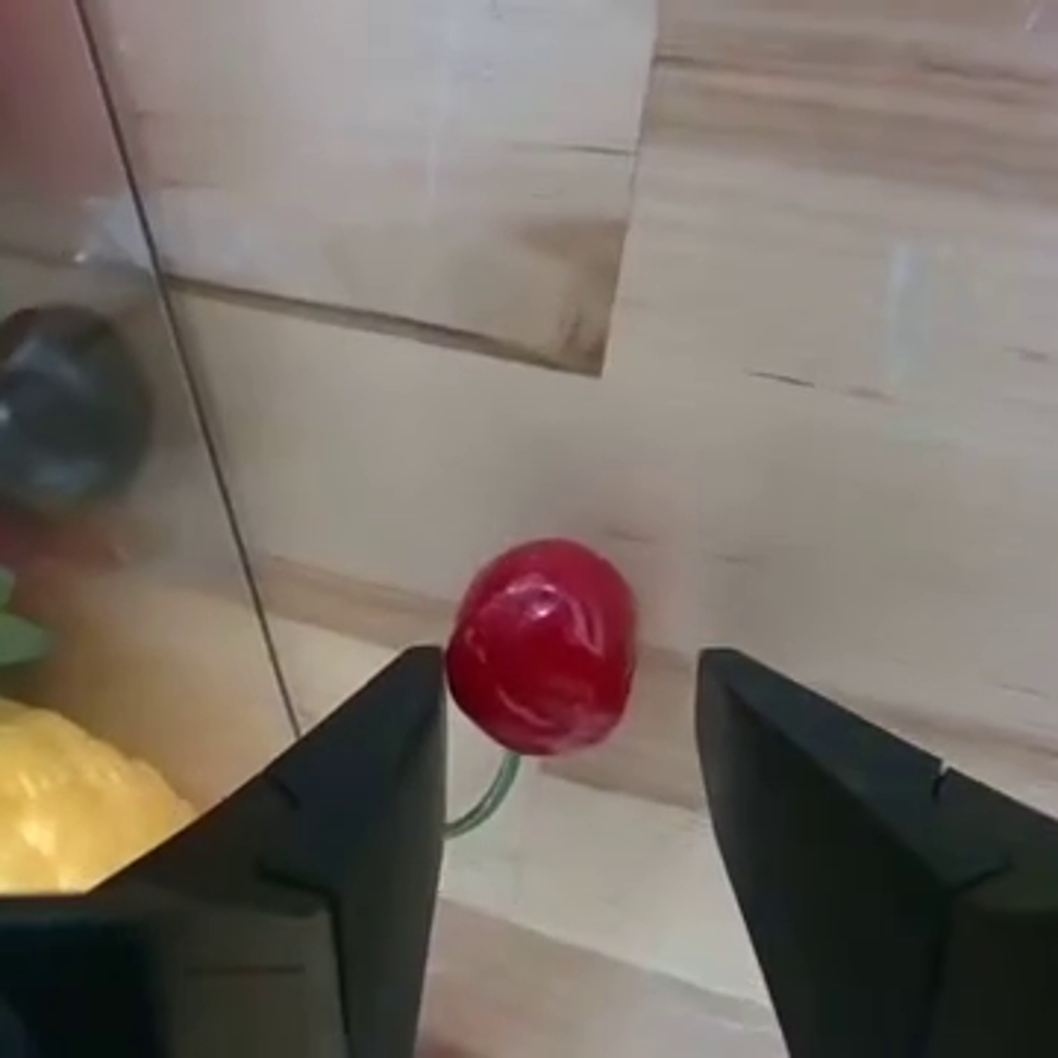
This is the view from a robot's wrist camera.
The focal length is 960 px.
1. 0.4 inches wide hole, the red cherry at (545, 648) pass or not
no
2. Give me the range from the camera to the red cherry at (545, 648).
around 4.1 inches
